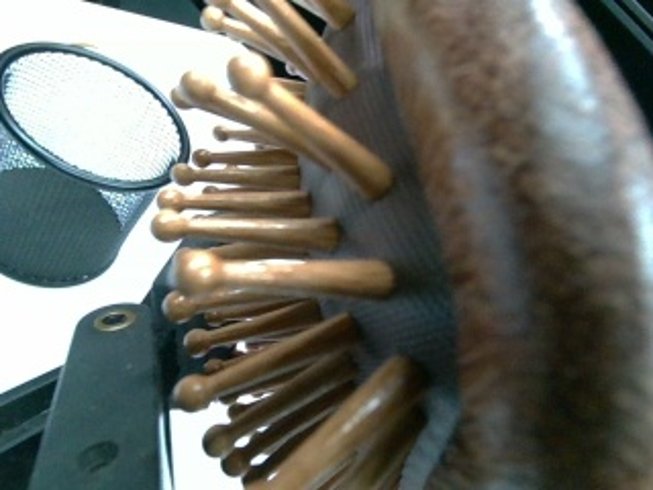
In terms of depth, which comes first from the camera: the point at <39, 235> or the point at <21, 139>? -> point at <21, 139>
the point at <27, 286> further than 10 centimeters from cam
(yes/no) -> Yes.
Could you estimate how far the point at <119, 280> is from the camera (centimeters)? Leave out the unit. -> 27.4
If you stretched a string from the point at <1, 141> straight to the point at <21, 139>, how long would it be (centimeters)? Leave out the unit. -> 2.2
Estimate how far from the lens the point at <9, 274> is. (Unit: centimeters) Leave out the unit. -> 23.1
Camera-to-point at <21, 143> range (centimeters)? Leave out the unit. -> 17.2
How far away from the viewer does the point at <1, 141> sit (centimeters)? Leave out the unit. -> 18.4
